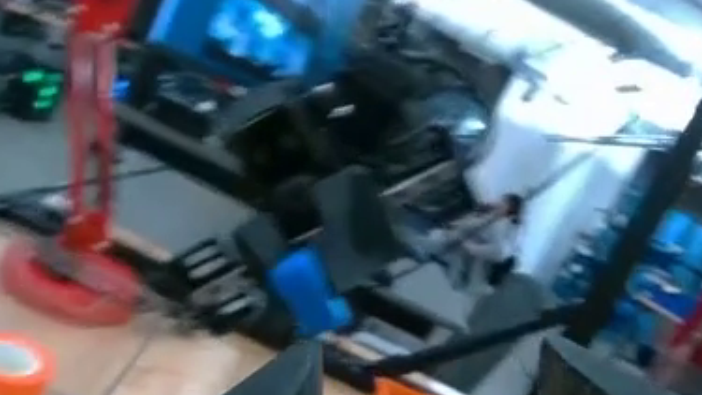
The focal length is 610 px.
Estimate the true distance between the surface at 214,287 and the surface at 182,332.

about 0.372 meters

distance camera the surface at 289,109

about 0.348 meters

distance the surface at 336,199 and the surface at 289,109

about 0.063 meters

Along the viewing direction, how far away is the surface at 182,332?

about 0.702 meters

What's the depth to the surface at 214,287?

about 0.363 meters

